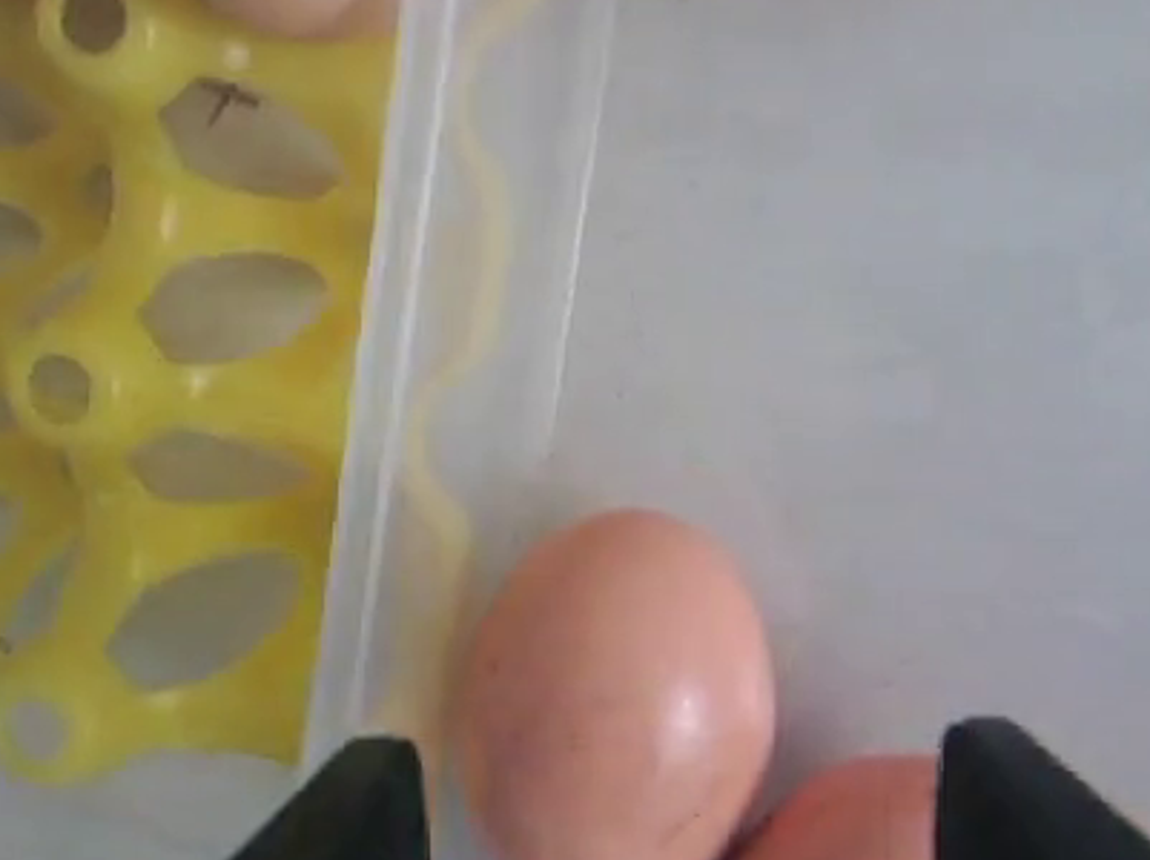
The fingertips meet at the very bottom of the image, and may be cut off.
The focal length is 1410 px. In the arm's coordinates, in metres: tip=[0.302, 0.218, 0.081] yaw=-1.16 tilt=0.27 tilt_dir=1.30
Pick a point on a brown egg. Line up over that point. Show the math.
Brown egg: pixel (612, 723)
Spot straight below the gripper: (794, 543)
Error right in the image ≈ -0.018 m
Error up in the image ≈ -0.014 m
Image right, in the arm's axes = (cos(yaw), sin(yaw)) = (cos(-1.16), sin(-1.16)) = (0.399, -0.917)
Image up, in the arm's axes = (-sin(yaw), cos(yaw)) = (0.917, 0.399)
Move = error right * image right + error up * image up = -0.018 * (0.399, -0.917) + (-0.014) * (0.917, 0.399) = (-0.020, 0.011) m
Goal = tip + move = (0.302, 0.218) + (-0.020, 0.011) = (0.282, 0.229) m
Length of the move = sqrt((-0.020)^2 + 0.011^2) = 0.023 m
Lined up already (within 0.02 m)? 0.023 >= 0.02, so no
